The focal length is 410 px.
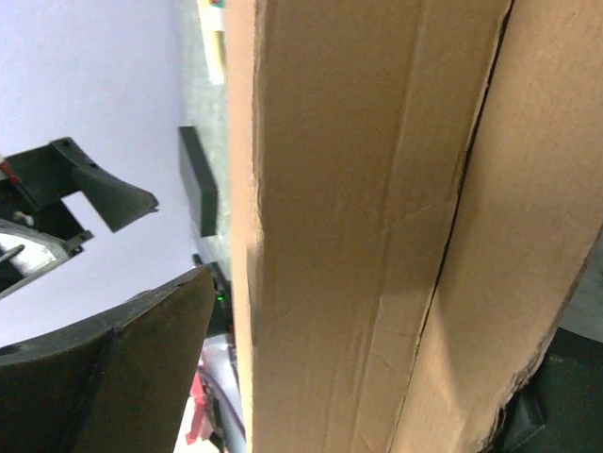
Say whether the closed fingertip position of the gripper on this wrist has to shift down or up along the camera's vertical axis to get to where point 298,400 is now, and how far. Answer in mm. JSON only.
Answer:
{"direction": "down", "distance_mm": 23}

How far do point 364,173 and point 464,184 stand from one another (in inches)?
0.77

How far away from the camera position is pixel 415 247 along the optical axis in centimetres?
7.9

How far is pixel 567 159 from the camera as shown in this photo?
2.23 inches

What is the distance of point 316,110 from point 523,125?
0.108 ft

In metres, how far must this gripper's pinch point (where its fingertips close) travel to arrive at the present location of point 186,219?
0.761

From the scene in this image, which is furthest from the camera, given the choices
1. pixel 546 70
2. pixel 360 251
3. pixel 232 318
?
pixel 232 318

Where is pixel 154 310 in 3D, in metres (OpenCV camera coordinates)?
(-0.037, 0.021, 0.106)

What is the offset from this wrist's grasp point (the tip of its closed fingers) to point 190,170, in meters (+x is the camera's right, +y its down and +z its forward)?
(-0.175, -0.104, 0.492)

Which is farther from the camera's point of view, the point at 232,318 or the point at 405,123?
the point at 232,318

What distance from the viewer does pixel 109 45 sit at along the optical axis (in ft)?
2.229

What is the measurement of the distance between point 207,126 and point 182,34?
18.7 centimetres

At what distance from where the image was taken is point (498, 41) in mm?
63

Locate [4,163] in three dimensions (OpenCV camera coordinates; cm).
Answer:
(-25.4, -5.4, 37.2)

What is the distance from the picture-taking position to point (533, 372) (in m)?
0.069

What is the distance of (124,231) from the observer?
824 millimetres

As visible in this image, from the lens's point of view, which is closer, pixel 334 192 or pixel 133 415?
pixel 334 192

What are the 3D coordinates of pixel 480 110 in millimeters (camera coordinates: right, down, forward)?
(31, -20, 68)

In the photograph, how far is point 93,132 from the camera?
2.377 ft

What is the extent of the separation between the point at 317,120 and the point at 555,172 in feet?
0.123

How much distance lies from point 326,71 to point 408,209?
2.9 centimetres

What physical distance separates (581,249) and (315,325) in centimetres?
5.1

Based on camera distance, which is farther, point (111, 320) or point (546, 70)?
point (111, 320)

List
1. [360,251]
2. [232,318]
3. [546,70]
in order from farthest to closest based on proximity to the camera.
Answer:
[232,318] → [360,251] → [546,70]

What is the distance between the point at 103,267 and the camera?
83.6 centimetres

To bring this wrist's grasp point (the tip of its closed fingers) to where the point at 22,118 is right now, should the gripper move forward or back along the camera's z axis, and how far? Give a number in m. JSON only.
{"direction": "forward", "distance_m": 0.527}

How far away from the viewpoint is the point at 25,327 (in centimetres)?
82.8
